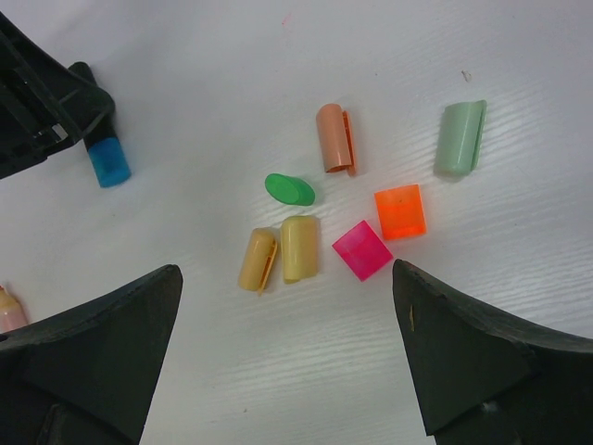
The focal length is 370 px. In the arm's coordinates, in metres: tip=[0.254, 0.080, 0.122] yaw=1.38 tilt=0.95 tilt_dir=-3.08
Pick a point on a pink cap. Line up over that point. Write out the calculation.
Pink cap: at (362, 249)
Spot straight below the gripper: (340, 257)
Gap right in the picture ~ 0.016 m
Gap up in the picture ~ 0.005 m
Picture right, in the arm's axes = (cos(yaw), sin(yaw)) = (cos(1.38), sin(1.38)) = (0.190, 0.982)
Picture up, in the arm's axes = (-sin(yaw), cos(yaw)) = (-0.982, 0.190)
Move = gap right * picture right + gap up * picture up = 0.016 * (0.190, 0.982) + 0.005 * (-0.982, 0.190) = (-0.002, 0.017) m
New position = tip + move = (0.254, 0.080) + (-0.002, 0.017) = (0.252, 0.097) m
Length of the move = sqrt((-0.002)**2 + 0.017**2) = 0.017 m
Lined up to begin with (within 0.02 m)? 0.017 < 0.02, so yes
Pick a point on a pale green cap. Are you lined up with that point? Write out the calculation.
Pale green cap: at (460, 138)
Spot straight below the gripper: (340, 257)
Gap right in the picture ~ 0.072 m
Gap up in the picture ~ 0.068 m
Picture right, in the arm's axes = (cos(yaw), sin(yaw)) = (cos(1.38), sin(1.38)) = (0.190, 0.982)
Picture up, in the arm's axes = (-sin(yaw), cos(yaw)) = (-0.982, 0.190)
Move = gap right * picture right + gap up * picture up = 0.072 * (0.190, 0.982) + 0.068 * (-0.982, 0.190) = (-0.053, 0.084) m
New position = tip + move = (0.254, 0.080) + (-0.053, 0.084) = (0.201, 0.164) m
Length of the move = sqrt((-0.053)**2 + 0.084**2) = 0.099 m
Lined up (within 0.02 m)? 0.099 >= 0.02, so no
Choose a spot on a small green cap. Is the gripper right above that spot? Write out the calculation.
Small green cap: at (288, 188)
Spot straight below the gripper: (340, 257)
Gap right in the picture ~ -0.025 m
Gap up in the picture ~ 0.043 m
Picture right, in the arm's axes = (cos(yaw), sin(yaw)) = (cos(1.38), sin(1.38)) = (0.190, 0.982)
Picture up, in the arm's axes = (-sin(yaw), cos(yaw)) = (-0.982, 0.190)
Move = gap right * picture right + gap up * picture up = -0.025 * (0.190, 0.982) + 0.043 * (-0.982, 0.190) = (-0.047, -0.016) m
New position = tip + move = (0.254, 0.080) + (-0.047, -0.016) = (0.207, 0.064) m
Length of the move = sqrt((-0.047)**2 + (-0.016)**2) = 0.050 m
Lined up (within 0.02 m)? 0.050 >= 0.02, so no
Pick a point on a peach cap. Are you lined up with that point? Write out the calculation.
Peach cap: at (334, 138)
Spot straight below the gripper: (340, 257)
Gap right in the picture ~ 0.002 m
Gap up in the picture ~ 0.074 m
Picture right, in the arm's axes = (cos(yaw), sin(yaw)) = (cos(1.38), sin(1.38)) = (0.190, 0.982)
Picture up, in the arm's axes = (-sin(yaw), cos(yaw)) = (-0.982, 0.190)
Move = gap right * picture right + gap up * picture up = 0.002 * (0.190, 0.982) + 0.074 * (-0.982, 0.190) = (-0.072, 0.016) m
New position = tip + move = (0.254, 0.080) + (-0.072, 0.016) = (0.182, 0.096) m
Length of the move = sqrt((-0.072)**2 + 0.016**2) = 0.074 m
Lined up (within 0.02 m)? 0.074 >= 0.02, so no
